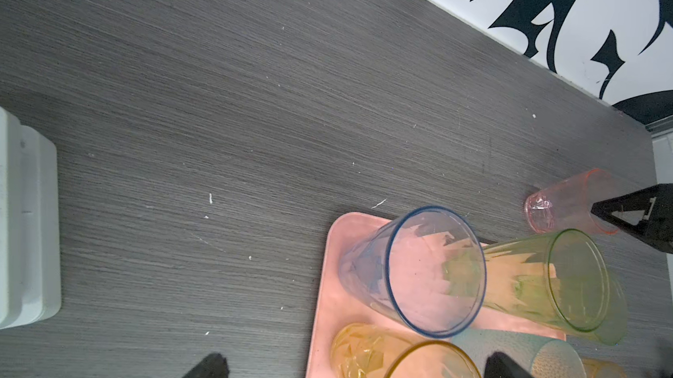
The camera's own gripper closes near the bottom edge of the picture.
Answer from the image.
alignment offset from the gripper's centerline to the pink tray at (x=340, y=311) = left 0.01 meters / down 0.13 meters
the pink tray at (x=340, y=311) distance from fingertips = 0.21 meters
